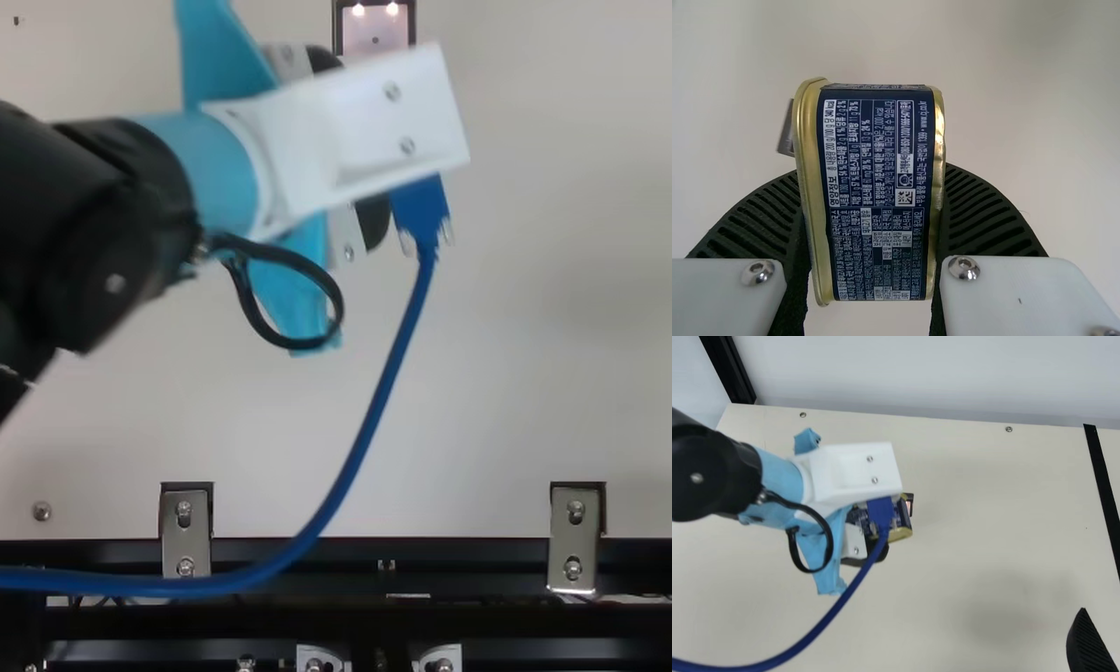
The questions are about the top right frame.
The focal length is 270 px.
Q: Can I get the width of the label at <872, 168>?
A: About 3.6 cm.
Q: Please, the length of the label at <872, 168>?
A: About 8.2 cm.
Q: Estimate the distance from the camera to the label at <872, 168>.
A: About 9.1 cm.
